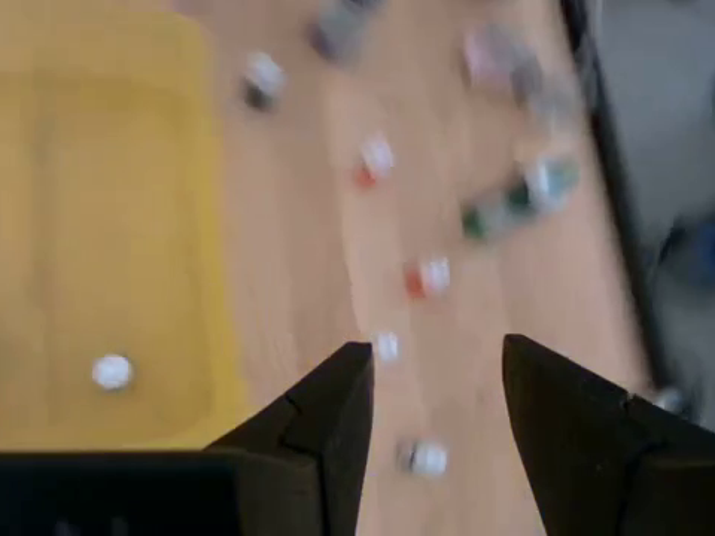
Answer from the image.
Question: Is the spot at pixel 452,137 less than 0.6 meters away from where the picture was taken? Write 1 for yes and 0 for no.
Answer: 1

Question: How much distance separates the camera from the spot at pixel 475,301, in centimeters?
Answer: Roughly 40 centimeters

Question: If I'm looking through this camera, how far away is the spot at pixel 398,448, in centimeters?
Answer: Roughly 34 centimeters

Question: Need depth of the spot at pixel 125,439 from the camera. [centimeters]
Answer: Roughly 29 centimeters

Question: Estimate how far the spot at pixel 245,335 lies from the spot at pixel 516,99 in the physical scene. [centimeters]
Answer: Roughly 35 centimeters

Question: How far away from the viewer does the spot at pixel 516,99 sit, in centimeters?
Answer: Roughly 47 centimeters

